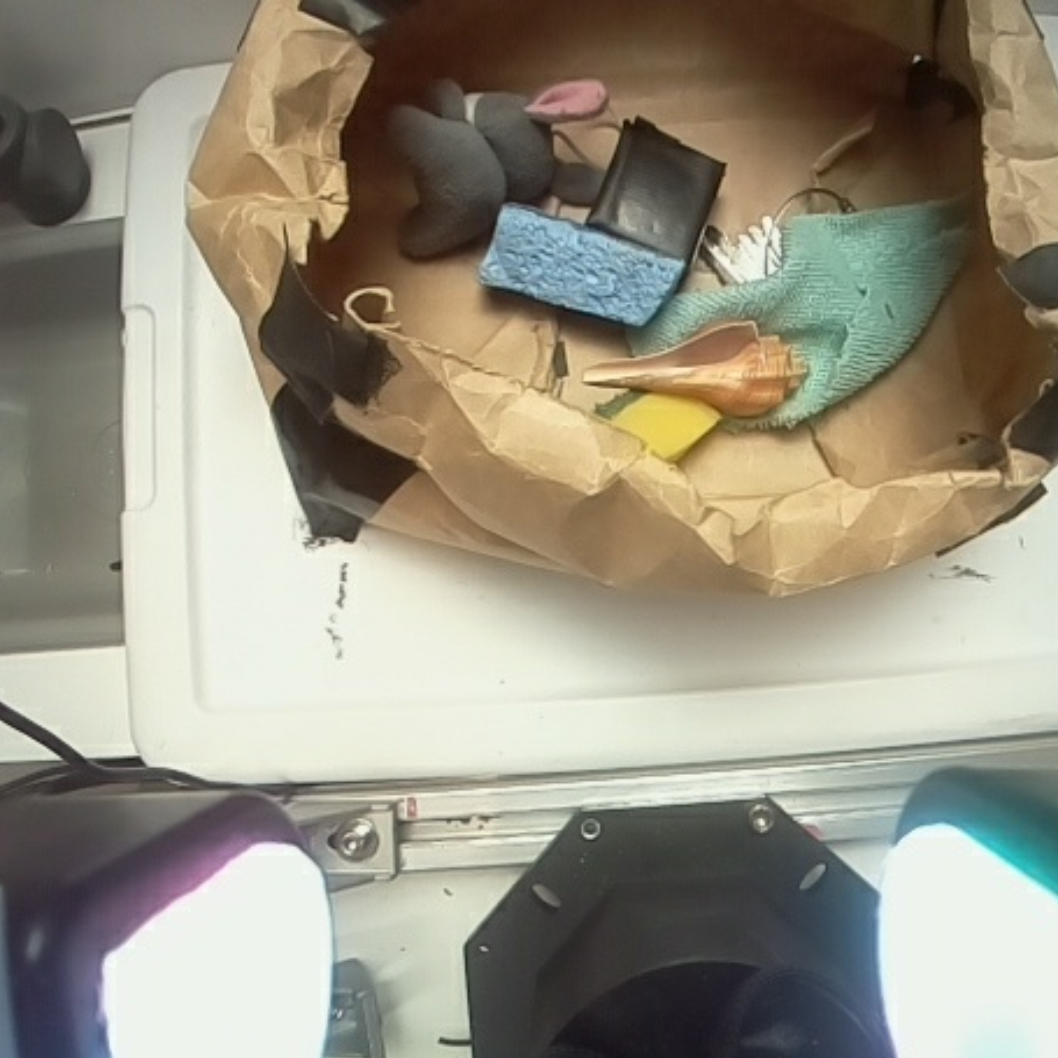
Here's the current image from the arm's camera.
The blue sponge is approximately 1.1 in in width.
At its longest, the blue sponge measures roughly 2.5 in.
